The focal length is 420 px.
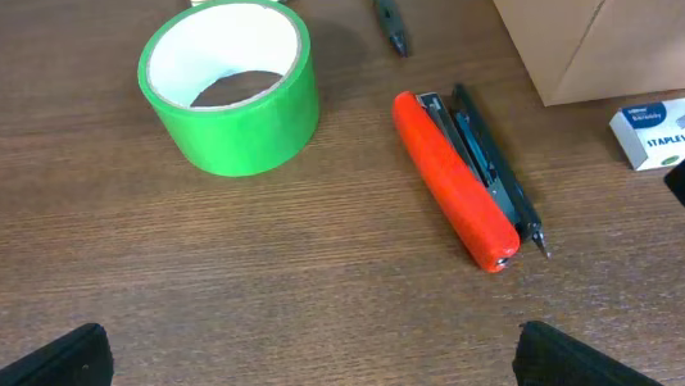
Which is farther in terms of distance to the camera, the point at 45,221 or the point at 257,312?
the point at 45,221

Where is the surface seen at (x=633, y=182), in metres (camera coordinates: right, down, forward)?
(0.147, -0.005, 0.217)

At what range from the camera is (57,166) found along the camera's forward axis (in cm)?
23.9

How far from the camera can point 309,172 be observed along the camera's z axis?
22.9cm

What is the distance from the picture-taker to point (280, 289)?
19.6 centimetres

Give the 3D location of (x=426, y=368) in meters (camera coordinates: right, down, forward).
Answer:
(0.035, 0.074, 0.177)

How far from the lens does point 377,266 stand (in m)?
0.200

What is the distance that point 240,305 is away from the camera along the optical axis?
0.634ft

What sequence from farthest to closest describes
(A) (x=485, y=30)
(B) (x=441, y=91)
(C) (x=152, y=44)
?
(A) (x=485, y=30) → (B) (x=441, y=91) → (C) (x=152, y=44)

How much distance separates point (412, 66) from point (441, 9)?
5.9cm

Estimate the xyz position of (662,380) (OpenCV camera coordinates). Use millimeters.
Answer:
(128, 75, 172)

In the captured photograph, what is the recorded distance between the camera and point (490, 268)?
0.615 feet

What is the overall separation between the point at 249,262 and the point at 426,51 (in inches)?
6.83

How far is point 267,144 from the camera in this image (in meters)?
0.211

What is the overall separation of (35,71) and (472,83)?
29.8cm

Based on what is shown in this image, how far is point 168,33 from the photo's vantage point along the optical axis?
21.6 cm

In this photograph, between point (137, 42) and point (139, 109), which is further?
point (137, 42)

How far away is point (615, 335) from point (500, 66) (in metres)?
0.162

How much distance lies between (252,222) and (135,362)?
0.084m

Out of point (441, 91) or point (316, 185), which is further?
point (441, 91)

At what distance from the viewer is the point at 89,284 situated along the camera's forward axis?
0.201 meters

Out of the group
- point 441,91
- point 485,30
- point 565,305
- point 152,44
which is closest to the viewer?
point 565,305

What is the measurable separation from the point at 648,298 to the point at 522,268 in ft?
0.173
